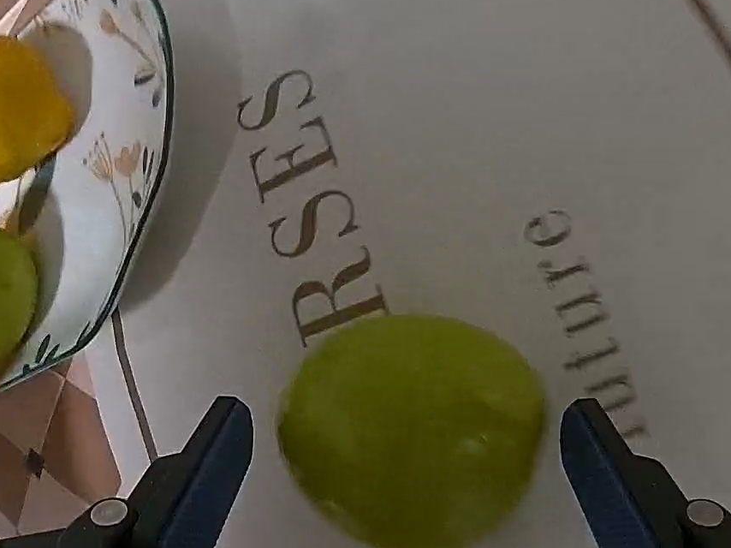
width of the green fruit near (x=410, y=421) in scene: 2.1 in
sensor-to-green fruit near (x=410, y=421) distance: 3.8 in
